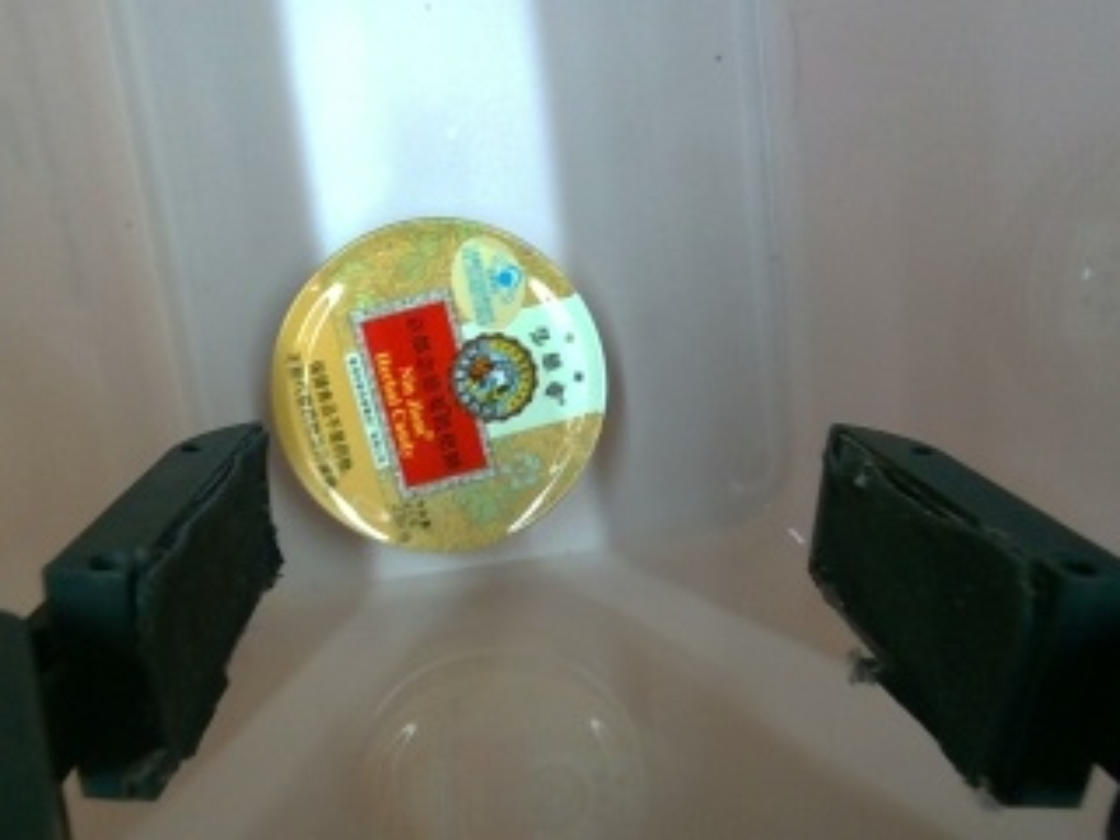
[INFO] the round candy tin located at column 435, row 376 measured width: 6.8 cm
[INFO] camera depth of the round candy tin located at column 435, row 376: 15.8 cm
